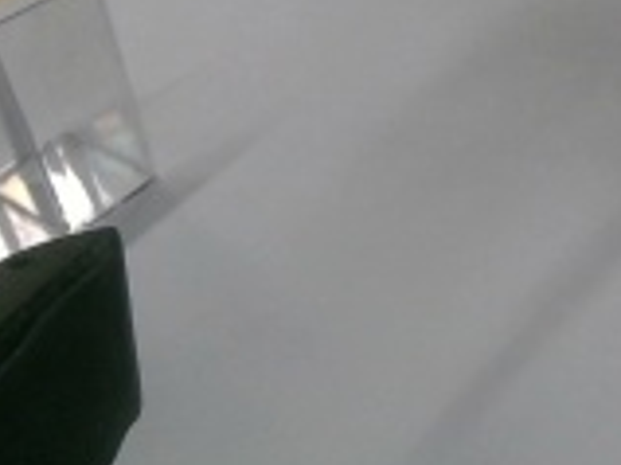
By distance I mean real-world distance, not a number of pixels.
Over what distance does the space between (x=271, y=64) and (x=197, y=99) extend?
0.128 feet

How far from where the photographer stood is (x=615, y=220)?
291mm

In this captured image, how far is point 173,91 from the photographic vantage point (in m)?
0.38

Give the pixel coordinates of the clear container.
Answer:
[5,68]

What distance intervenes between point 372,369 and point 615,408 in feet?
0.24

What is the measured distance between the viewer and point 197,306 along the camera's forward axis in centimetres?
28.7

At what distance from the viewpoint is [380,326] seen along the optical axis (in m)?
0.27

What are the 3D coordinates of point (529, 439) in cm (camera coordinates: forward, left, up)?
(23.3, -6.1, -5.8)

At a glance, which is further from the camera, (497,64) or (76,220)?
(497,64)

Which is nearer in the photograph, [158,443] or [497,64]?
[158,443]

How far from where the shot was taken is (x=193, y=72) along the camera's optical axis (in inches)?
15.40

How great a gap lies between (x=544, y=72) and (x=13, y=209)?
0.22m

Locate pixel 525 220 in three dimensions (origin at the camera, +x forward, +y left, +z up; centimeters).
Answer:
(29.6, -7.7, 0.4)

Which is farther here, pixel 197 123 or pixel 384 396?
pixel 197 123

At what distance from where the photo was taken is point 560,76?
14.08 inches

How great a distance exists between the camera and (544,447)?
0.755 feet

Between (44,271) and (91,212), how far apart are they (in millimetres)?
238

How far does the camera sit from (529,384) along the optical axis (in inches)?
9.67
